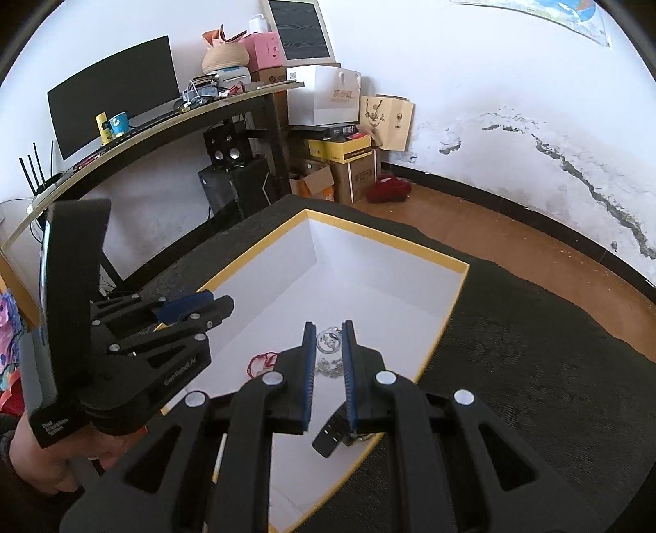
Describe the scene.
A hand-held gripper points at an open white box with yellow edges, which holds a few small items and sits on a dark surface. Behind it are a desk with a monitor, a router and other items, and a stack of boxes against a white wall. A second gripper, held by a hand, reaches in from the left.
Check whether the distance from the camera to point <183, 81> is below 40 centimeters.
No
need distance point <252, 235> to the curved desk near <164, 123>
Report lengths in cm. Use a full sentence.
Going straight from point <252, 235> to the curved desk near <164, 123> covers 45.1 centimeters.
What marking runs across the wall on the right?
A long, jagged crack
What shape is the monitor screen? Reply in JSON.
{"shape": "rectangular"}
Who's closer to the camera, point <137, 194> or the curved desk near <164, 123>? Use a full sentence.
In this photo, of point <137, 194> and the curved desk near <164, 123>, the one closer to the camera is the curved desk near <164, 123>.
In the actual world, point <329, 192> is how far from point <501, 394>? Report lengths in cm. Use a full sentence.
The segment joining point <329, 192> and point <501, 394> has a length of 124.0 centimeters.
